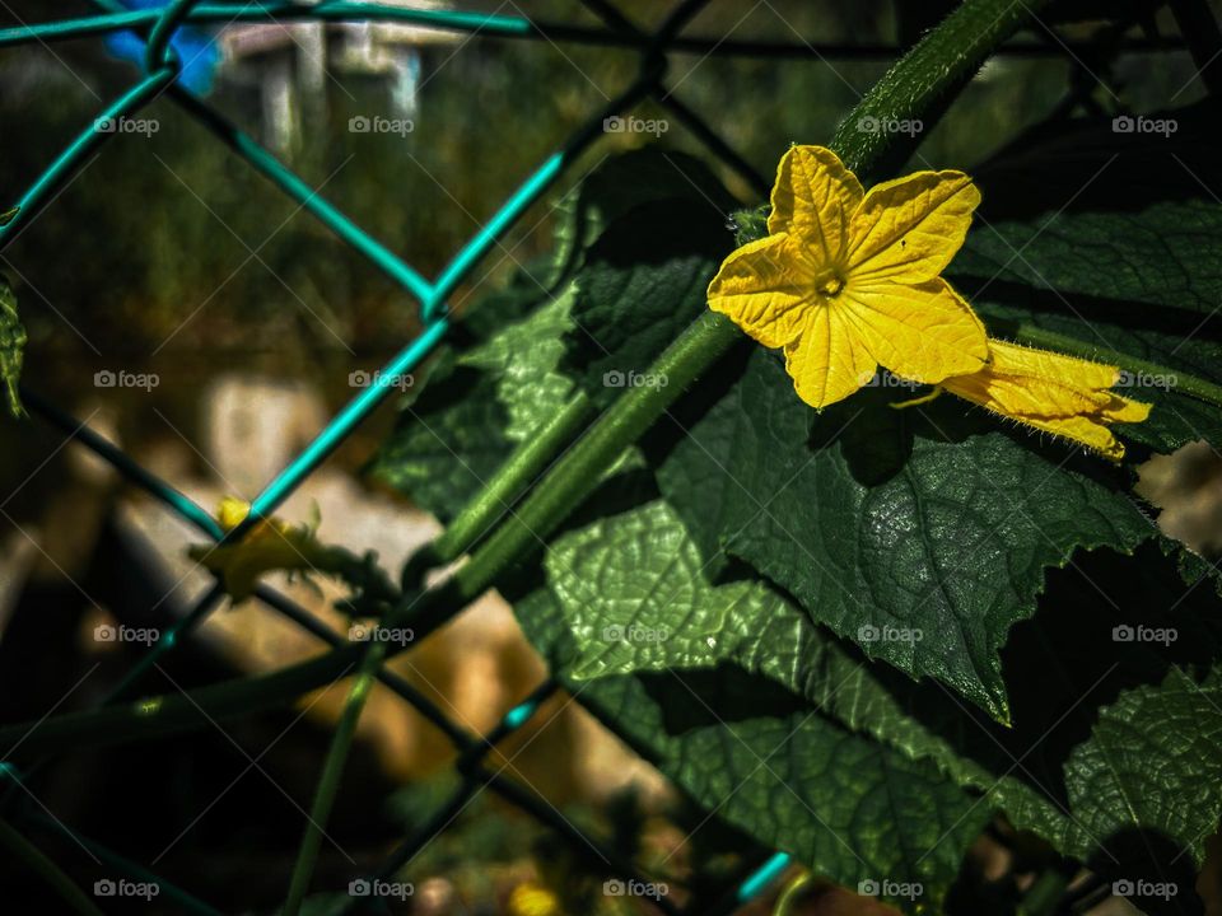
I want to know how far the hairy green stem at (600, 449) is from the camera. I need it in cm.
26.6 cm
I want to know how far the yellow flower at (857, 276) is from the camera. I need it in cm.
23.6 cm
I want to know how far the green leaf at (747, 631) is from the camera. I need it in cm.
27.0 cm
narrower than 6 cm, the yellow flower at (857, 276)? Answer yes or no.
Yes
